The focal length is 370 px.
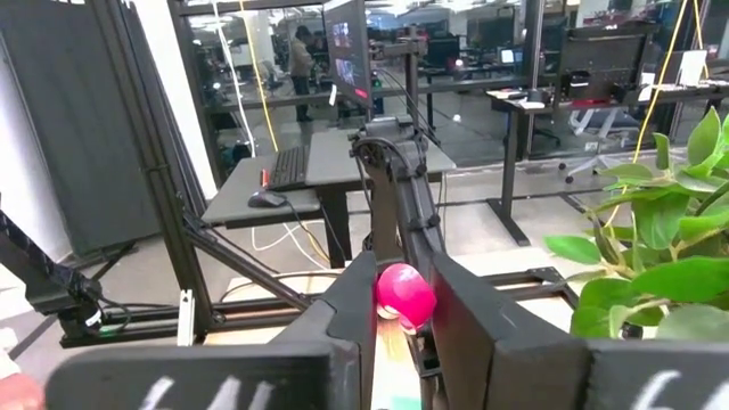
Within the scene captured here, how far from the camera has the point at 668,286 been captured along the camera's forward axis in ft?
0.556

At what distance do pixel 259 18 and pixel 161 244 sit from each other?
2.235m

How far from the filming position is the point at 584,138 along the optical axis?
3.702 metres

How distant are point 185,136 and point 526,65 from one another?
130.90 inches

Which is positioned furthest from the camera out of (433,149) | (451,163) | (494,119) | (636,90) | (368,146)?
(494,119)

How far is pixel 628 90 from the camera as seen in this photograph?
6.607 ft

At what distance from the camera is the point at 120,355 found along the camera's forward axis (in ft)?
0.113

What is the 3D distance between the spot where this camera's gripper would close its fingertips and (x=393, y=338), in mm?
627

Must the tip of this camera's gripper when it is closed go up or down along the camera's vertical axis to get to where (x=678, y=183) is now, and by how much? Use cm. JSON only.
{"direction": "up", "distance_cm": 2.9}

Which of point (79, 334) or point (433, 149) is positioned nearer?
point (79, 334)

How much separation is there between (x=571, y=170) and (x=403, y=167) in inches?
143.63

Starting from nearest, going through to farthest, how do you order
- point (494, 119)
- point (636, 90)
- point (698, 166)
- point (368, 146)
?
point (698, 166)
point (368, 146)
point (636, 90)
point (494, 119)

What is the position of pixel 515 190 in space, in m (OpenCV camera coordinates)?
(1.299, -0.126, 3.334)

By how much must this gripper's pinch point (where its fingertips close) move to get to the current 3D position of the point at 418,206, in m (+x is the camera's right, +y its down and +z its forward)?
(0.045, -0.016, 0.330)

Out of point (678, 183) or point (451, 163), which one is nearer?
point (678, 183)

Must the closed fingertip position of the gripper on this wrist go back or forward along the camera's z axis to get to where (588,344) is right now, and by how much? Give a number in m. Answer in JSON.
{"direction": "back", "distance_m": 0.072}

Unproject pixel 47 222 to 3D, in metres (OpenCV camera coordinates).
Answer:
(-2.331, 0.129, 2.626)

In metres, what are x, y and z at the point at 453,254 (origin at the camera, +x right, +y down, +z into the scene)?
(0.562, 0.340, 2.527)

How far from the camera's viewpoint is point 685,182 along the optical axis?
0.191 meters

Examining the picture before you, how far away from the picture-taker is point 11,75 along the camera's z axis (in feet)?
7.831

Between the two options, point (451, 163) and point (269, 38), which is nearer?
point (451, 163)

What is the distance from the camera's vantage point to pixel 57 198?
256.8cm

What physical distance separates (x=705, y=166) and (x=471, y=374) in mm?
200

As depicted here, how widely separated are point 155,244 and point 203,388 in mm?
3479

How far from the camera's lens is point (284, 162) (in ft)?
4.852

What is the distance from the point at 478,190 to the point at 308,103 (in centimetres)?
185.7

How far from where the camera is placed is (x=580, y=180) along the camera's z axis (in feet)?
11.166
